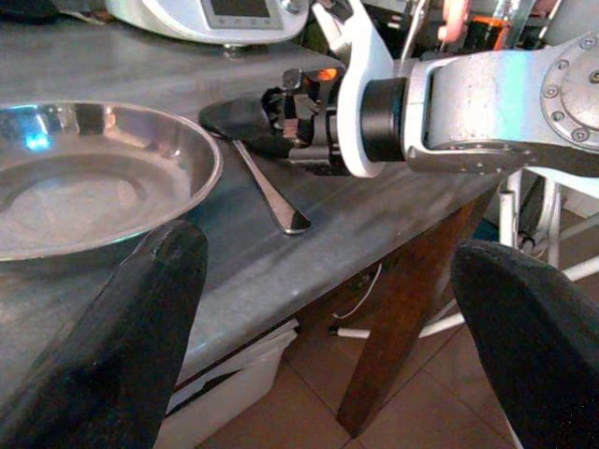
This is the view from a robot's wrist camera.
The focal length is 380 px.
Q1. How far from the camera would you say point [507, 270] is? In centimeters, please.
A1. Somewhere near 7.9 centimeters.

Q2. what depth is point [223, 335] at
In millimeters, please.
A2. Maybe 162 millimeters.

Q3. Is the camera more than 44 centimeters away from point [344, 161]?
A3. Nope.

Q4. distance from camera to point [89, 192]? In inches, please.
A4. 8.6 inches, roughly.

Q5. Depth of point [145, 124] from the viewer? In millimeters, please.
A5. 251 millimeters, roughly.

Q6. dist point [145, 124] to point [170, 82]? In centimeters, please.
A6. Around 17.1 centimeters.

